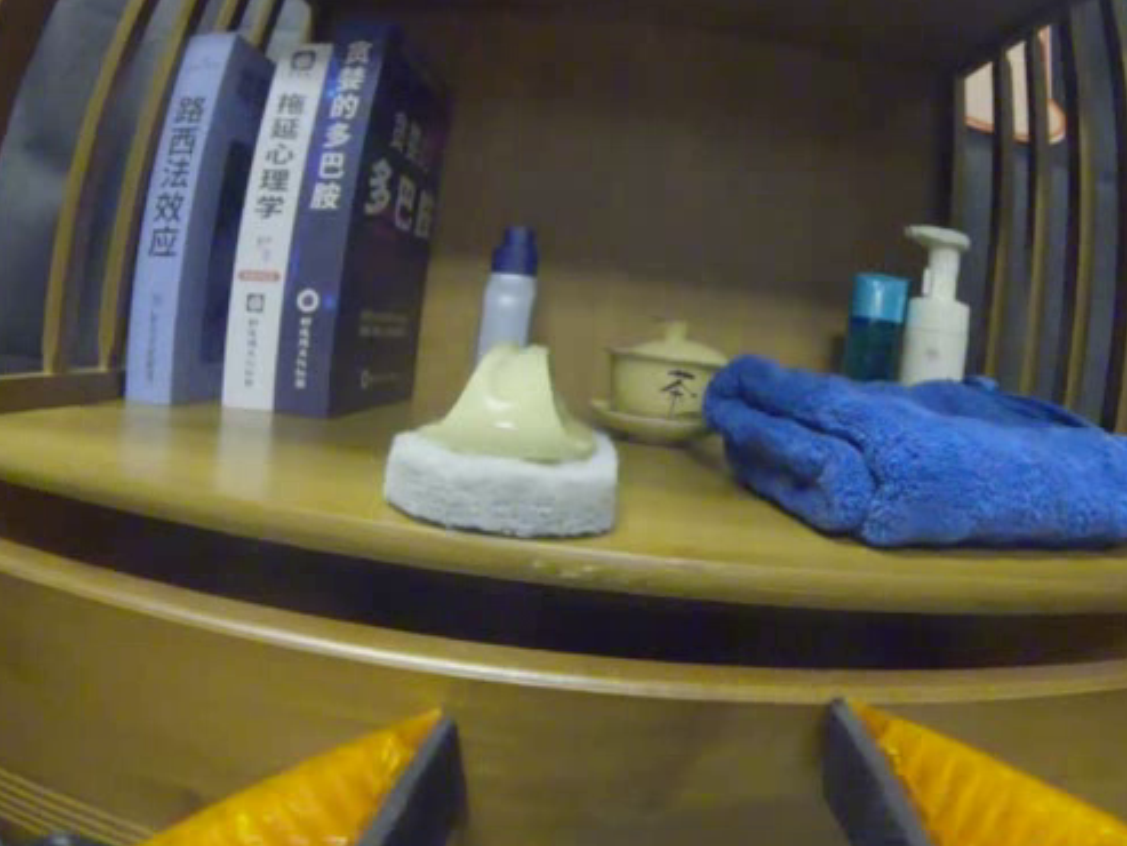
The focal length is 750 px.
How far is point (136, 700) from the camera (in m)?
0.13
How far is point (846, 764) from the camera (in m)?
0.13
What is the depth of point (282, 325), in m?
0.37
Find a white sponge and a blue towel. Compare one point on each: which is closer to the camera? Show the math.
White sponge: at (472, 492), depth ≈ 21.3 cm
Blue towel: at (949, 463), depth ≈ 24.0 cm
Compare the depths: 21.3 < 24.0
Closer to the camera: white sponge
